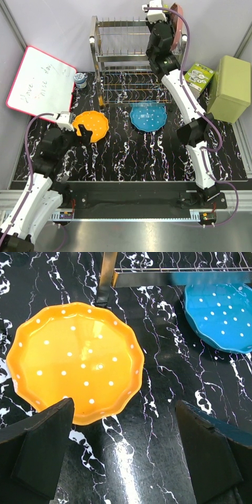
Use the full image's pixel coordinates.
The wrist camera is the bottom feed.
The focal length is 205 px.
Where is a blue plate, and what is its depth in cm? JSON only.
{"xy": [226, 315], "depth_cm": 42.3}
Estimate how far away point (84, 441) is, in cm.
28.7
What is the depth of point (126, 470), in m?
0.286
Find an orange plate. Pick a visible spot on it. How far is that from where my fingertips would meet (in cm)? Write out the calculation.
Where the fingertips would meet: at (124, 406), depth ≈ 14.9 cm
Orange plate: at (76, 367), depth ≈ 30.9 cm
Ahead = object depth − fingertip depth = 30.9 − 14.9 = 16.0 cm
Right of the fingertips ≈ -7.4 cm
Down from the fingertips ≈ -3.8 cm
Straight-line distance = √(ahead² + right² + down²) = √(16.0² + (-7.4)² + (-3.8)²) = 18.0 cm
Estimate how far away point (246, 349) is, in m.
0.391
